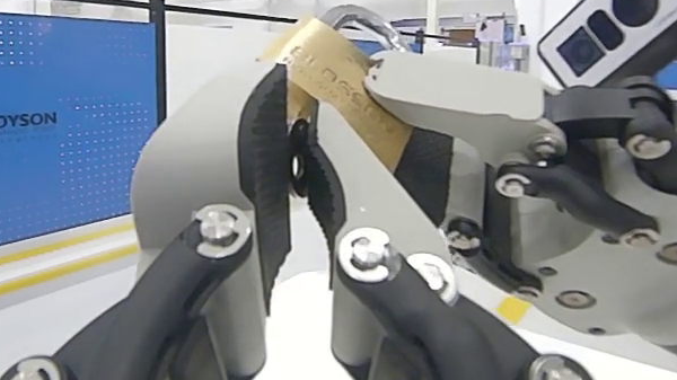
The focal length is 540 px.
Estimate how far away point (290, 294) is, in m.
0.666
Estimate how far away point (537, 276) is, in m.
0.165
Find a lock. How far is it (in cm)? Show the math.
Position in the image: (339, 84)
Opposite edges: (274, 54), (396, 117)
Apparent span = √((396 − 274)² + (117 − 54)²) = 137 px
Actual span ≈ 3.9 cm
Distance from the camera = focal length × actual span / apparent span = 540 × 3.9 / 137 = 15.4 cm
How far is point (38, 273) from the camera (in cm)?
211.3
